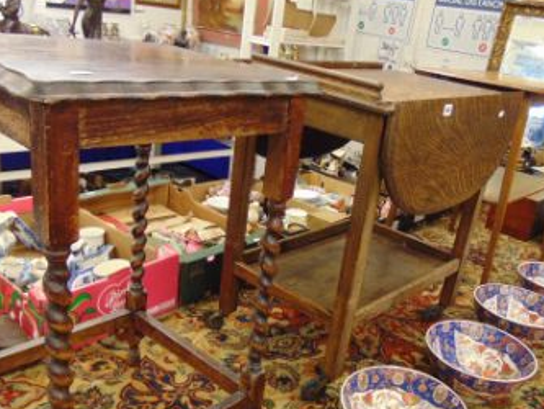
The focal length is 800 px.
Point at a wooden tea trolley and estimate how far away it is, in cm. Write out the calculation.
Pixel: (417, 179)
Edges: (303, 395), (453, 84)
Span in the image = √((453 - 303)² + (395 - 84)²) = 345 px
Actual span ≈ 71.3 cm
Depth = focal length × actual span / span in the image = 800 × 71.3 / 345 = 165.3 cm
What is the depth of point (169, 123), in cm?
113.6
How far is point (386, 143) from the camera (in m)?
1.479
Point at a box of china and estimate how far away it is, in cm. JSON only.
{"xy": [35, 298], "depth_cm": 159.6}
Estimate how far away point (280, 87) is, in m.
1.248
